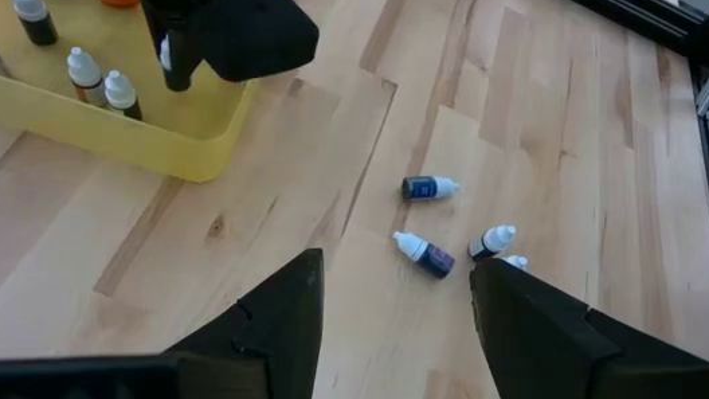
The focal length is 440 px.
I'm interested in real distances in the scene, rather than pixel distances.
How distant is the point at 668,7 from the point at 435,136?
0.461 meters

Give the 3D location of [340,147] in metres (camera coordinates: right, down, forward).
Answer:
(-0.012, -0.043, 0.361)

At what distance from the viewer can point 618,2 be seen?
1.852ft

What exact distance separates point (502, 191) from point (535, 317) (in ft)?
1.080

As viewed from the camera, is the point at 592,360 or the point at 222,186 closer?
the point at 592,360

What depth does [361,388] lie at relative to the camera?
0.281 m

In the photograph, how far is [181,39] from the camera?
276mm

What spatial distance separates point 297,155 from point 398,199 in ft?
0.289

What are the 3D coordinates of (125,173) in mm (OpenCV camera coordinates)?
(-158, -18, 303)

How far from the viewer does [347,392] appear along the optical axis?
10.94 inches

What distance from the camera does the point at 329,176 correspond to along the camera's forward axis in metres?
0.346

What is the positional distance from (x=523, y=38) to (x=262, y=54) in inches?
15.06

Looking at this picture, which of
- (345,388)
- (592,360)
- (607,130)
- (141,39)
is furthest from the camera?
(607,130)

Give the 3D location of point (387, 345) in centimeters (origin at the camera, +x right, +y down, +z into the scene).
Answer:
(2.3, 10.0, 29.8)

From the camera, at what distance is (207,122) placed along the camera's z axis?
1.108 feet

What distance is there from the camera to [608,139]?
459 millimetres

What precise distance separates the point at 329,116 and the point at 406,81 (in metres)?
0.093

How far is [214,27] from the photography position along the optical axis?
21.8 cm

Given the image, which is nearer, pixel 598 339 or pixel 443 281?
pixel 598 339

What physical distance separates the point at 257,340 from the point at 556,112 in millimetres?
469

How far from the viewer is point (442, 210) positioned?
1.182 ft

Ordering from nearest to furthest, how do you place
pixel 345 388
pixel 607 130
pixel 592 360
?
1. pixel 592 360
2. pixel 345 388
3. pixel 607 130

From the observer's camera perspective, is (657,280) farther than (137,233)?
Yes
